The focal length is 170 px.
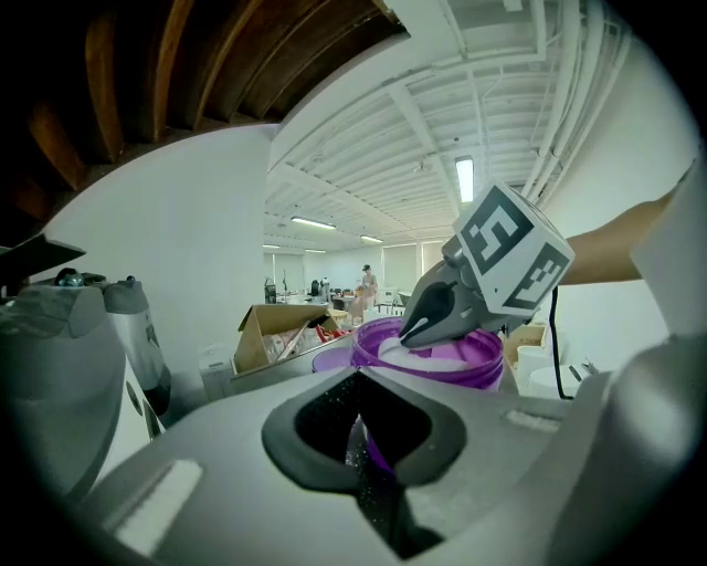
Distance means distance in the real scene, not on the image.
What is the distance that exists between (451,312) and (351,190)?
3.07 m

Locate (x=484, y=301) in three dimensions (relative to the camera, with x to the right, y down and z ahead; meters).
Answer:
(0.111, 0.014, 0.122)

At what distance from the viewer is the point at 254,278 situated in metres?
1.20

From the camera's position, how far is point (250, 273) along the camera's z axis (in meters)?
1.17

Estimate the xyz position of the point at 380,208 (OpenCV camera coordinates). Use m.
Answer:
(0.571, -1.692, 3.476)

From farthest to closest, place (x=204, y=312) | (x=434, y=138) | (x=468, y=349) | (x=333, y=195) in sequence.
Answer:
(x=333, y=195) → (x=434, y=138) → (x=204, y=312) → (x=468, y=349)

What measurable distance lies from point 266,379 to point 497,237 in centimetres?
44.9

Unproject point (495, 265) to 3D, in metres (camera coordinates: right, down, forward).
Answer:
(0.095, -0.013, 0.093)

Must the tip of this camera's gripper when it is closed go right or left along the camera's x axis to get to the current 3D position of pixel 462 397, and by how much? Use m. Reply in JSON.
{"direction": "right", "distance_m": 0.038}

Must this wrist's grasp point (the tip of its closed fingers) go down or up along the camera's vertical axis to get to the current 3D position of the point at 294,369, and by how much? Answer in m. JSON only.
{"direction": "down", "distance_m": 0.156}

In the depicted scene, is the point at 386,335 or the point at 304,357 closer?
the point at 386,335

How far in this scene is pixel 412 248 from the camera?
5006 millimetres

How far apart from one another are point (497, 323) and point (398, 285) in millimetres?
5085

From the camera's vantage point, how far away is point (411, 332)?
193mm

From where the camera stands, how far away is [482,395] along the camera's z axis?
0.175ft

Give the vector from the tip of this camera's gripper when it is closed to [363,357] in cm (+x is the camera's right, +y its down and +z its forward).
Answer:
(0.0, 0.9, 2.6)

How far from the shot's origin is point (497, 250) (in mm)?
92

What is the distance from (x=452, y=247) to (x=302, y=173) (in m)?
2.58

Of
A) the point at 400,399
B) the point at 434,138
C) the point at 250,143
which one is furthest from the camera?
the point at 434,138

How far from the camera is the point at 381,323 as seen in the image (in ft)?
0.79

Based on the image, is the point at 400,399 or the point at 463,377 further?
the point at 463,377

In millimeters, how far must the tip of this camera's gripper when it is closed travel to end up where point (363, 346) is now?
104

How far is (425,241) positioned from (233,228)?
5.02 meters

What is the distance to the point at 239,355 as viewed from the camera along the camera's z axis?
2.532 feet

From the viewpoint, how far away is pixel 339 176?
7.360ft

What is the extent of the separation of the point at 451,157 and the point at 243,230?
225.3cm

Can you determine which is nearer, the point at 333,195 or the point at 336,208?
the point at 333,195
